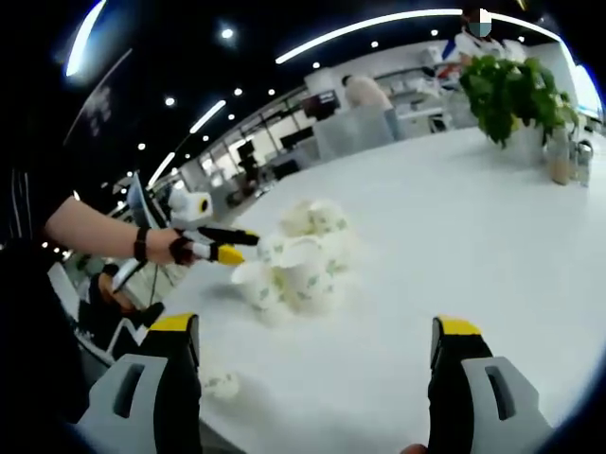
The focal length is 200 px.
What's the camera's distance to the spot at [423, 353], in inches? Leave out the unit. 5.6
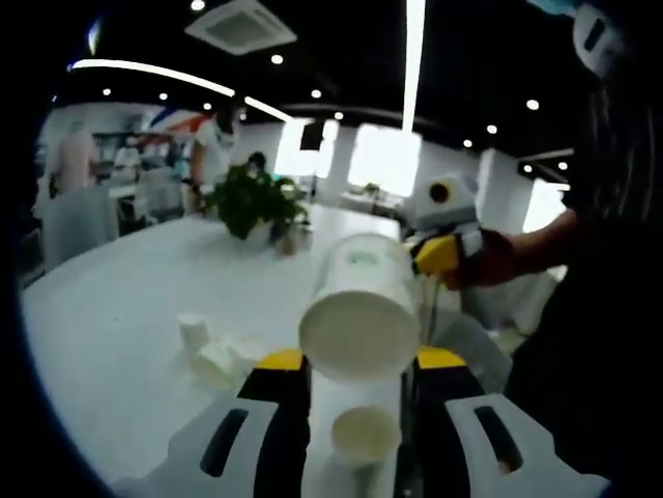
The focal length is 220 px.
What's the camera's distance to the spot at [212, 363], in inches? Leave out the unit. 9.3
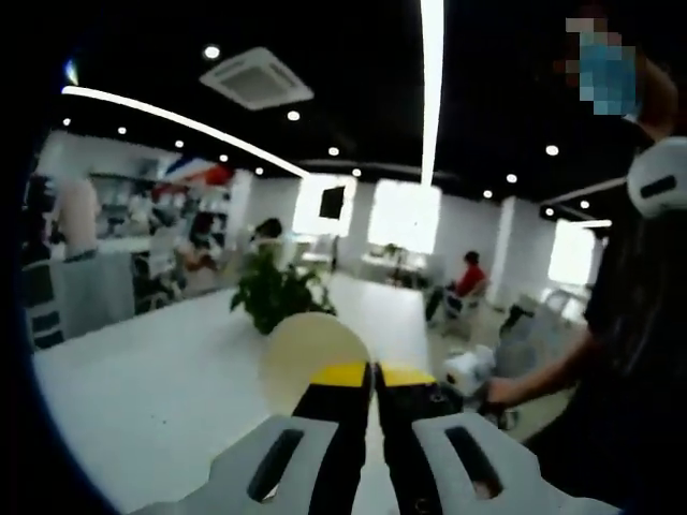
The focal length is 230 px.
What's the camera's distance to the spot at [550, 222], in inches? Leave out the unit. 156.3
